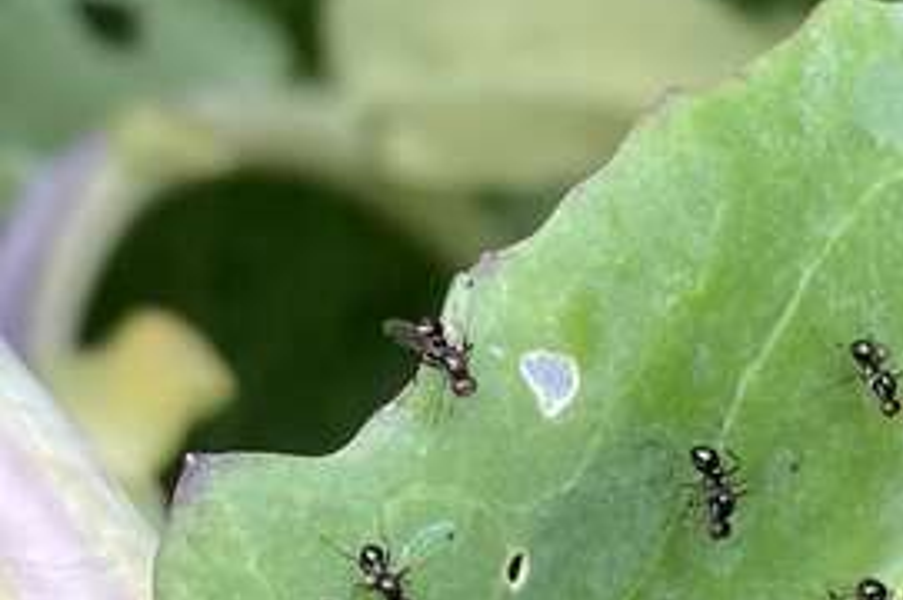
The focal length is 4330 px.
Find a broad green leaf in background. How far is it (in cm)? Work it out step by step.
Pixel: (518, 48)
Endpoints: (331, 61), (768, 31)
Size in pixels = sqrt((768 - 331)^2 + (61 - 31)^2) = 438 px
Physical size ≈ 2.6 cm
Distance = focal length * physical size / size in pixels = 4330 * 2.6 / 438 = 25.7 cm
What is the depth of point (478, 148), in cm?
25.4
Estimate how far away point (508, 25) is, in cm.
25.5
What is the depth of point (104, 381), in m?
0.231
